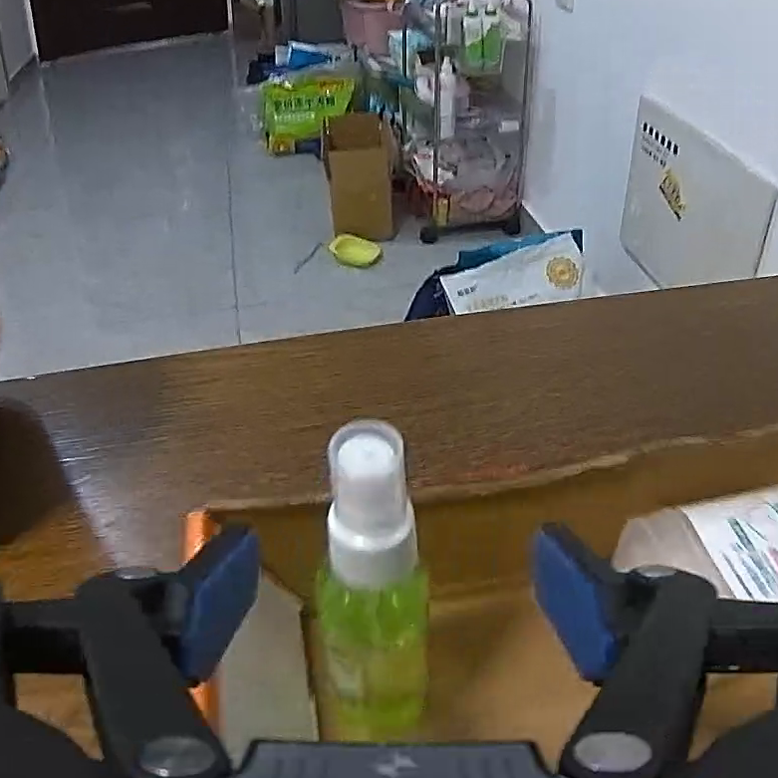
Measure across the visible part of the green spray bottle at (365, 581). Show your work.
Physical size ≈ 3.0 cm
Edge pixels: (317, 581), (427, 581)
Size in pixels = 427 - 317 = 110 px
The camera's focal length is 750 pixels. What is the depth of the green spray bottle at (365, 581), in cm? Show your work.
Depth = focal length × physical size / size in pixels = 750 × 3.0 / 110 = 20.5 cm
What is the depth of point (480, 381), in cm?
39.0
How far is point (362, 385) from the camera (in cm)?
38.6
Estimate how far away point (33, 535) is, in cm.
30.2
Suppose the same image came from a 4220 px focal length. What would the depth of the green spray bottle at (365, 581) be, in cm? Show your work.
Depth = focal length × physical size / size in pixels = 4220 × 3.0 / 110 = 115.1 cm
